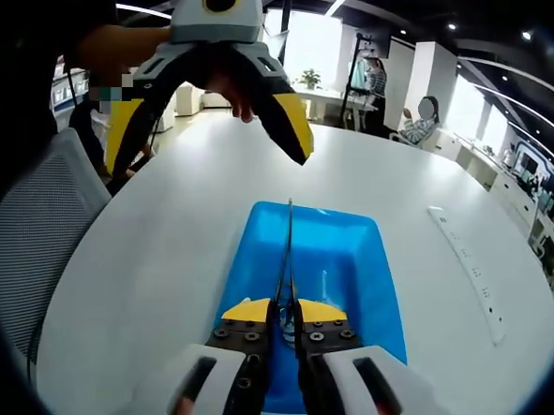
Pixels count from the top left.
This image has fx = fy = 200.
the surface at (x=176, y=351) to the tray located at (x=346, y=254) dist = 19 centimeters
distance from camera to the surface at (x=176, y=351) = 11 centimeters
the surface at (x=434, y=212) to the surface at (x=245, y=340) depth separation = 23 centimeters
the tray located at (x=346, y=254) distance from lens = 20 centimeters
extra depth of the surface at (x=386, y=189) over the surface at (x=162, y=290) = 18 centimeters
